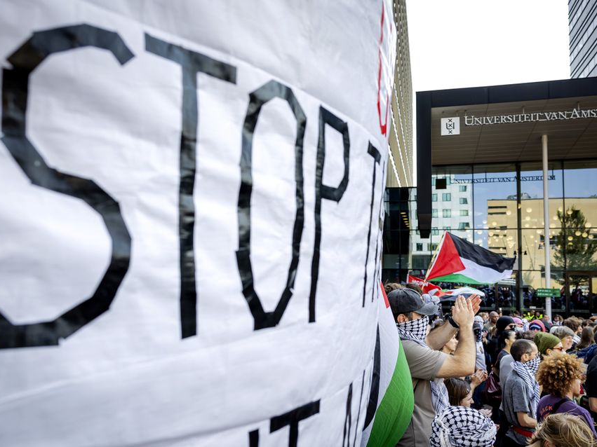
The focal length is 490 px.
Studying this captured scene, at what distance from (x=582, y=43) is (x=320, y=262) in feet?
187

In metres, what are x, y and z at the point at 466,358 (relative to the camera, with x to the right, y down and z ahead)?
(0.80, 0.64, 2.32)

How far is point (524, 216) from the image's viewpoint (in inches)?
798

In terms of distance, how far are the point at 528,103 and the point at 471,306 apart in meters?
14.2

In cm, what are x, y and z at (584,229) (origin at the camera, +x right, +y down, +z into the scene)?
(1165, 24, 1998)

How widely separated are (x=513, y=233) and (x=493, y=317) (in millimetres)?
10794

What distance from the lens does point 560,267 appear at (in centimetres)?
1979

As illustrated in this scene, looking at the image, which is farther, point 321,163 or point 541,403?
point 541,403

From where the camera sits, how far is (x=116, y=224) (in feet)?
2.11

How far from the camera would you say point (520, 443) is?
3.59 meters

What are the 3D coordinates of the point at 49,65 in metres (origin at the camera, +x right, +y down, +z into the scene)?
(-0.30, -0.19, 0.59)

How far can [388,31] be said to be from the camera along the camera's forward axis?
147cm

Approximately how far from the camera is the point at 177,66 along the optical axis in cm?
72

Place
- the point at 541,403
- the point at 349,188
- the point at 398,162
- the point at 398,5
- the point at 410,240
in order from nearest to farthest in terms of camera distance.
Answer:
the point at 349,188 → the point at 541,403 → the point at 410,240 → the point at 398,5 → the point at 398,162

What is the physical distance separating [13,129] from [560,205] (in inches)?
886

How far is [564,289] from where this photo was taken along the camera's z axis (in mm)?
19664

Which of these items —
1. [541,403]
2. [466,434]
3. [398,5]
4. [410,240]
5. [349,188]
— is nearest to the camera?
[349,188]

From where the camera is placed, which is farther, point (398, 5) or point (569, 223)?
point (398, 5)

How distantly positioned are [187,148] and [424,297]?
4757 mm

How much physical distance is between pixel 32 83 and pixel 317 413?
2.54 feet

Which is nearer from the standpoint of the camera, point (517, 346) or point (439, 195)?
point (517, 346)

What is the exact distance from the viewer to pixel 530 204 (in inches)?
803

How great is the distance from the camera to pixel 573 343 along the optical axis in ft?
24.1
